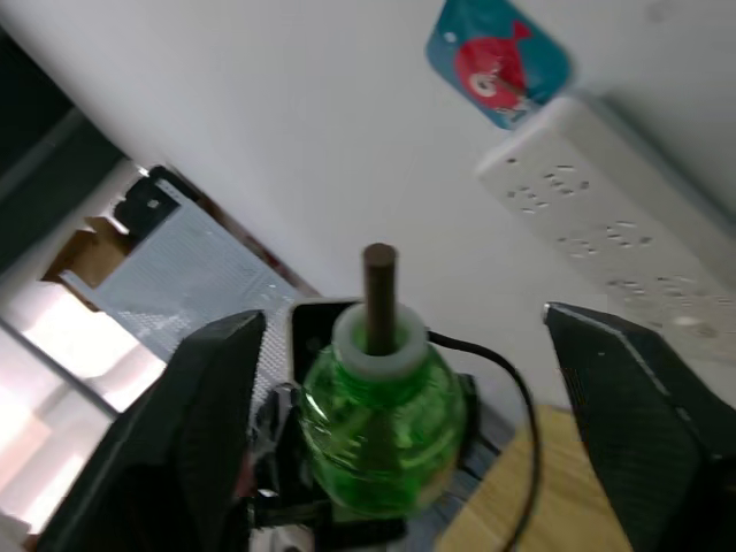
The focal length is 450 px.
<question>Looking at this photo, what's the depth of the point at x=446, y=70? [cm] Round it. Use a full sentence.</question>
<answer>Looking through the camera, the point at x=446, y=70 is about 26 centimetres away.</answer>
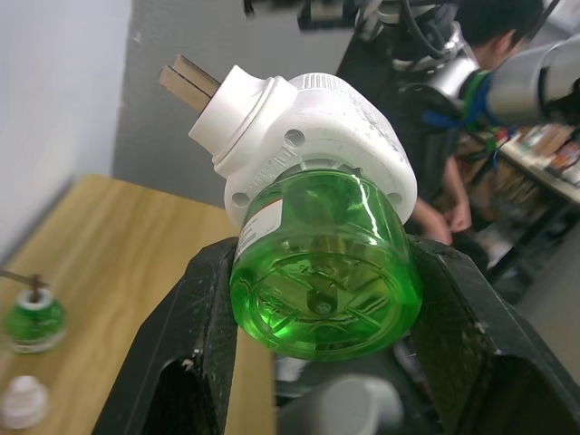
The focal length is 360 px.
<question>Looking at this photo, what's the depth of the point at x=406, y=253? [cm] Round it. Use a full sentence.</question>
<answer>Looking through the camera, the point at x=406, y=253 is about 8 centimetres away.</answer>
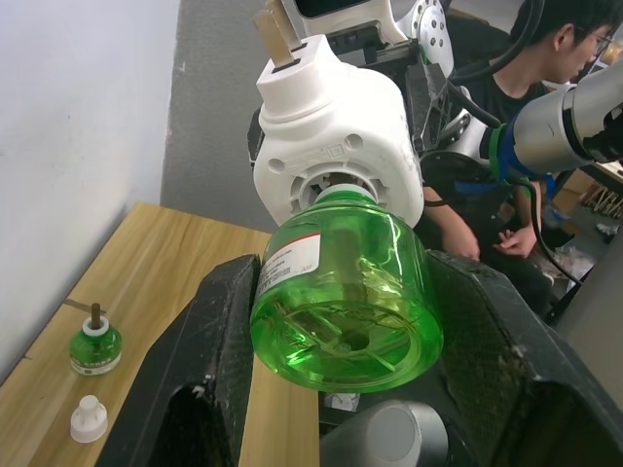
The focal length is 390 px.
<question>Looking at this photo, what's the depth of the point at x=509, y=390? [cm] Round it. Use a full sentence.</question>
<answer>Looking through the camera, the point at x=509, y=390 is about 6 centimetres away.</answer>
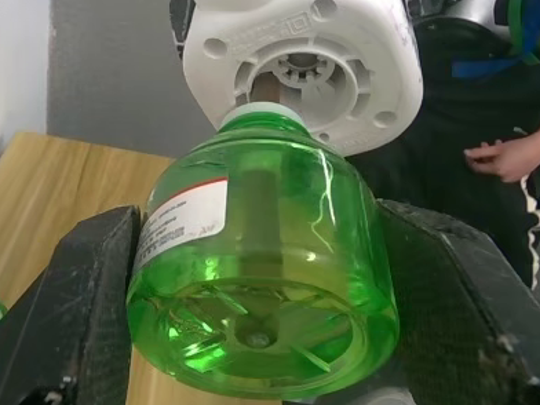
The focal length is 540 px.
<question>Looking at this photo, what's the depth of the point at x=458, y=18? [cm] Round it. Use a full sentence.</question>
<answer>Looking through the camera, the point at x=458, y=18 is about 29 centimetres away.</answer>
